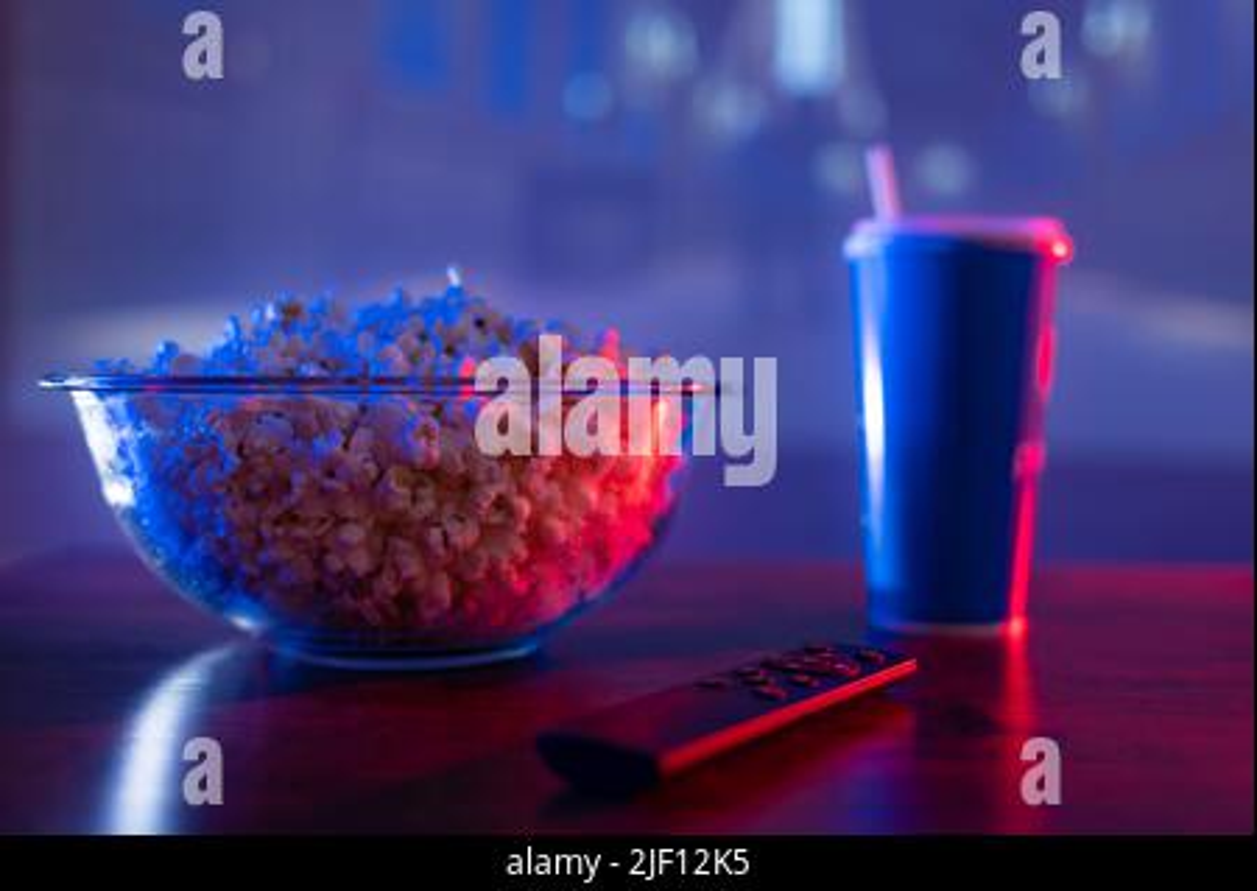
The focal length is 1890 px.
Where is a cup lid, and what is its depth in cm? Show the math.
Pixel: (967, 230)
Opposite edges: (853, 230), (1068, 236)
Apparent size = √((1068 − 853)² + (236 − 230)²) = 215 px
Real size ≈ 8.9 cm
Distance from the camera = focal length × real size / apparent size = 1890 × 8.9 / 215 = 78.2 cm
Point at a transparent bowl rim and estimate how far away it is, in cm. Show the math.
Pixel: (331, 386)
Opposite edges: (40, 381), (716, 392)
Apparent size = √((716 − 40)² + (392 − 381)²) = 676 px
Real size ≈ 24.0 cm
Distance from the camera = focal length × real size / apparent size = 1890 × 24.0 / 676 = 67.1 cm
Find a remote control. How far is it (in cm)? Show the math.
Pixel: (713, 716)
Opposite edges: (551, 766), (914, 660)
Apparent size = √((914 − 551)² + (766 − 660)²) = 378 px
Real size ≈ 12.2 cm
Distance from the camera = focal length × real size / apparent size = 1890 × 12.2 / 378 = 61.0 cm
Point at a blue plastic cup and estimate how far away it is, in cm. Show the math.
Pixel: (951, 411)
Opposite edges: (942, 629), (959, 219)
Apparent size = √((959 − 942)² + (629 − 219)²) = 410 px
Real size ≈ 17.2 cm
Distance from the camera = focal length × real size / apparent size = 1890 × 17.2 / 410 = 79.3 cm
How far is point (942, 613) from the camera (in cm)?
80.3
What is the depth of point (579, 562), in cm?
71.7
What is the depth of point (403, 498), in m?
0.678
